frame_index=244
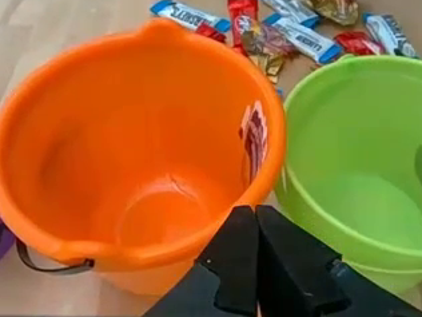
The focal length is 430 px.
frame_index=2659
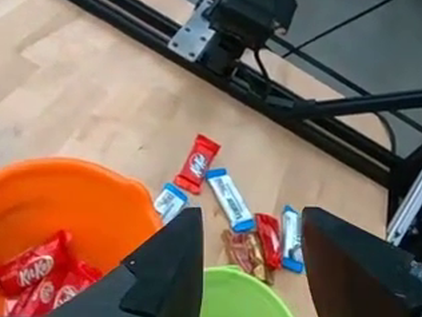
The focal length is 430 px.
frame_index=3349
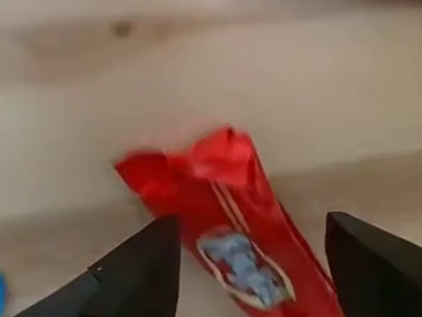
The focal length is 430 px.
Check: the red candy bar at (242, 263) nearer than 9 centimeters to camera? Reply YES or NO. NO
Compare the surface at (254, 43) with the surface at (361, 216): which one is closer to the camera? The surface at (254, 43) is closer.
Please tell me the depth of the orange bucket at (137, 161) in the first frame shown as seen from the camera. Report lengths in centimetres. About 35.7 centimeters.
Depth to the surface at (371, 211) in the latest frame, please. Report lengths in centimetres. The depth is 14.2 centimeters.
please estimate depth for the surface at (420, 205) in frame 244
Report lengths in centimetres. Close to 34.5 centimeters.
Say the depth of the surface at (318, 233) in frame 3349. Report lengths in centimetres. That's 14.1 centimeters.
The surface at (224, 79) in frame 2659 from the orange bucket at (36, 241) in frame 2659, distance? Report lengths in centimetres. Approximately 41.0 centimeters.
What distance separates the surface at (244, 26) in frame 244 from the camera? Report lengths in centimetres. The surface at (244, 26) in frame 244 sits about 48.8 centimeters away.
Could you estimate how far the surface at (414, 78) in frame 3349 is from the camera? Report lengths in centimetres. Maybe 12.6 centimeters.
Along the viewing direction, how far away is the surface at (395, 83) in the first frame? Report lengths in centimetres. I'd estimate 30.1 centimeters.
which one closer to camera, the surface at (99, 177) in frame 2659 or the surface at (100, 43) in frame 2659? I'd say the surface at (99, 177) in frame 2659.
